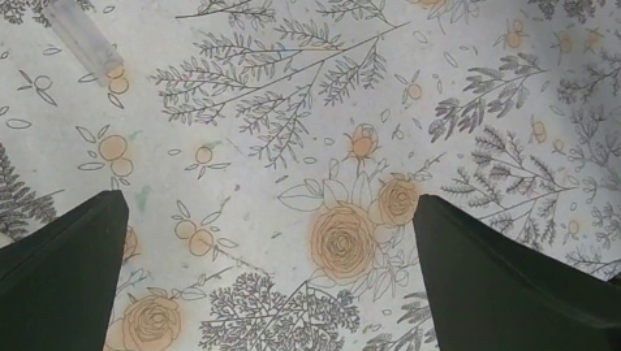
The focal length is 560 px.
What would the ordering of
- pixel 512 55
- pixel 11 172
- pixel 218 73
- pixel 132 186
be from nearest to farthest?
pixel 11 172
pixel 132 186
pixel 218 73
pixel 512 55

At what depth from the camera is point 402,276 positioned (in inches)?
12.51

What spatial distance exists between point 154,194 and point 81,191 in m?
0.032

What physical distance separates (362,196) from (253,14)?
114 millimetres

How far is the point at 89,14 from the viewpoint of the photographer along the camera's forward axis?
248 mm

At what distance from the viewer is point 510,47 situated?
363mm

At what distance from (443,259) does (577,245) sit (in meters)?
0.291

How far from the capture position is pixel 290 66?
0.293 meters

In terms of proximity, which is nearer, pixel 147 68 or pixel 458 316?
pixel 458 316

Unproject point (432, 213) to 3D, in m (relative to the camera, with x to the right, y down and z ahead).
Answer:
(0.029, 0.009, 0.137)

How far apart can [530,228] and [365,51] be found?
15.7 cm

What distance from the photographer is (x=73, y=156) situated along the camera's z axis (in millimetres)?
243

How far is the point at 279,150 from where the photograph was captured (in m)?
0.288

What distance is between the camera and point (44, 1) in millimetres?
240

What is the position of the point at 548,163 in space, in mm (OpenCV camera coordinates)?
(155, -9, 372)

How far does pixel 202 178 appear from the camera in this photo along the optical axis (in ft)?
0.884

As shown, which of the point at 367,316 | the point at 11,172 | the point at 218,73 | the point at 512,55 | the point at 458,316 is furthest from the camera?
the point at 512,55

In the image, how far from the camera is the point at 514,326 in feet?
0.301

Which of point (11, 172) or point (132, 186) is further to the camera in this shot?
point (132, 186)

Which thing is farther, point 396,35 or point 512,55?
point 512,55

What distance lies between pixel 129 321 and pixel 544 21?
12.57 inches

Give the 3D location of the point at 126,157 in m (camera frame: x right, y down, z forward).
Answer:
(-0.085, -0.008, 0.254)

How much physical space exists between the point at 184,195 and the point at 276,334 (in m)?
0.084
